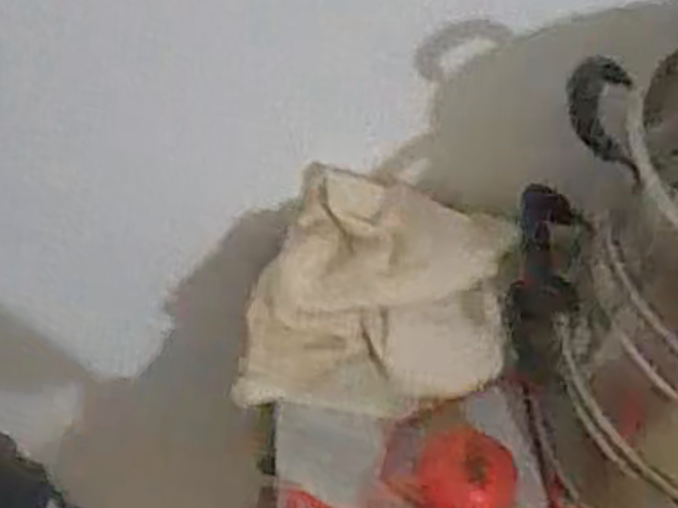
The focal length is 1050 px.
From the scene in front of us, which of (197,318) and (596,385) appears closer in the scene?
(596,385)

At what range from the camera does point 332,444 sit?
833mm

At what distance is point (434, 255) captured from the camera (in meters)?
0.829

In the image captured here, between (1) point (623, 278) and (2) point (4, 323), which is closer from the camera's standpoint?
(1) point (623, 278)

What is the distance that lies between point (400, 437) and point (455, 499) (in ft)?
0.229

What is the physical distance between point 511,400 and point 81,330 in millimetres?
470

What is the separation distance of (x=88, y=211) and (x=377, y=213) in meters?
0.297

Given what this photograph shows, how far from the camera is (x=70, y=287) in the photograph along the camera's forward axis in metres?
1.048

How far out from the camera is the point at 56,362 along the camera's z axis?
109.5 cm

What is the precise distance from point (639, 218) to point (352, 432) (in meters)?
0.288

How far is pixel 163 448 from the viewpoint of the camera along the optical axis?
43.63 inches

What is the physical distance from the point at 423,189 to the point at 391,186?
0.127 ft

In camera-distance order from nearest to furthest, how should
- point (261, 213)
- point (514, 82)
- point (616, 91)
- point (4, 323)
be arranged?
1. point (616, 91)
2. point (514, 82)
3. point (261, 213)
4. point (4, 323)

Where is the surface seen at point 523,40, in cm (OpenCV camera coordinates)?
(13.3, -15.5, 78.7)

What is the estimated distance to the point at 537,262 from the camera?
75.6 centimetres

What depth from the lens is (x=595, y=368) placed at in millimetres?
742

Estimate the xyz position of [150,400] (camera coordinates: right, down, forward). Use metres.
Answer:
(-0.199, 0.155, 1.092)

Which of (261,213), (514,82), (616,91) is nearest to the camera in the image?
(616,91)

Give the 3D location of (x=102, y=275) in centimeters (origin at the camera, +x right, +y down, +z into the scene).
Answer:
(-23.7, 2.1, 103.3)

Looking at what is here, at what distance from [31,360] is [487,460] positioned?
54.3 centimetres

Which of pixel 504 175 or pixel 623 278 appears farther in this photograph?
pixel 504 175

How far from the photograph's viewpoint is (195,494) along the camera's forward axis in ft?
3.673

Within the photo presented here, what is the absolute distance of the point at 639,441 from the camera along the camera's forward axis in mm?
727
